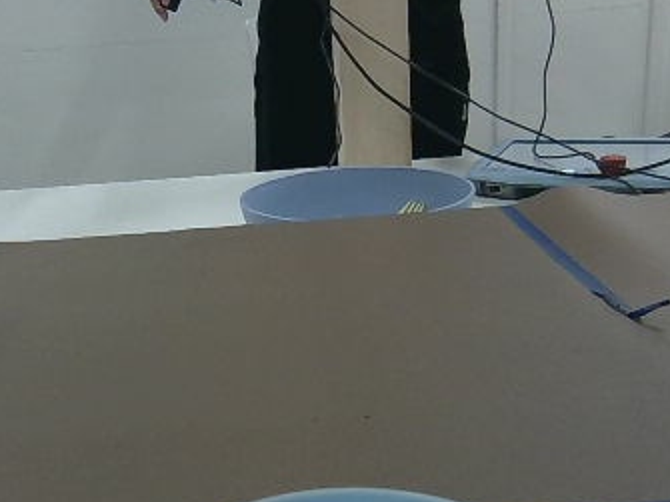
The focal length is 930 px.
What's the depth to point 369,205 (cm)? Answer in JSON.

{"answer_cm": 86.9}

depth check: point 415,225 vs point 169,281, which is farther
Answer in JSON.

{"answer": "point 415,225"}

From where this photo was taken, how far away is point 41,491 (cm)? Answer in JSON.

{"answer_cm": 33.8}

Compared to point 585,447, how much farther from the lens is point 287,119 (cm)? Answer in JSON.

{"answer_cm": 129.7}

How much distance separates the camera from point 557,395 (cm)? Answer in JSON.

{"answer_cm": 39.8}

